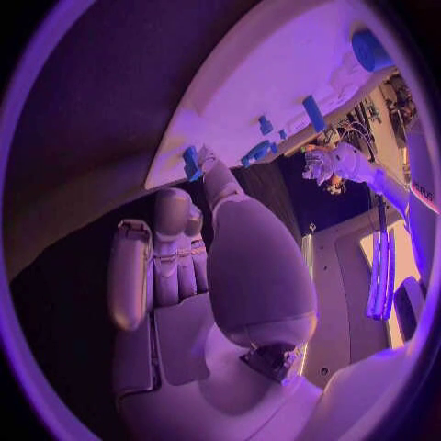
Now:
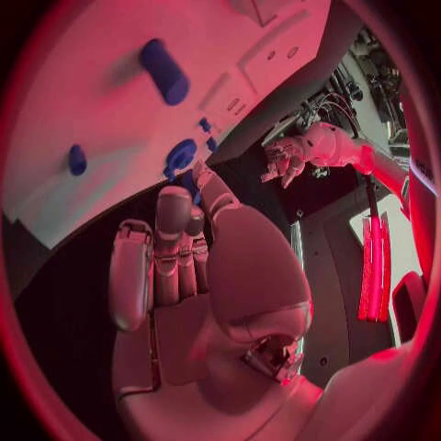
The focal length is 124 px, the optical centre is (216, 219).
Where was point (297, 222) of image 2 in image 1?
[309, 235]
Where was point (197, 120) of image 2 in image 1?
[280, 129]
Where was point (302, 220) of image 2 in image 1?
[314, 234]
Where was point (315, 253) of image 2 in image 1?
[324, 267]
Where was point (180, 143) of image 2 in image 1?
[264, 141]
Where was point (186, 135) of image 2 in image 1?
[269, 136]
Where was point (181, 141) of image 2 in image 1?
[265, 139]
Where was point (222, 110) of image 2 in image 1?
[294, 127]
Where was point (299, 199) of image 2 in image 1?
[314, 213]
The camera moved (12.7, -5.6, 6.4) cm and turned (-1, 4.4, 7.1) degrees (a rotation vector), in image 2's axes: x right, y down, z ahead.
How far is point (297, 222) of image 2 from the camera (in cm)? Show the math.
Same point in image 1: (309, 235)
Lens distortion: too large to triangulate
Depth by eye: about 250.3 cm
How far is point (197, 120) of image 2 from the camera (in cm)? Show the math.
Same point in image 1: (280, 129)
Lens distortion: too large to triangulate
Depth by eye: about 16.2 cm
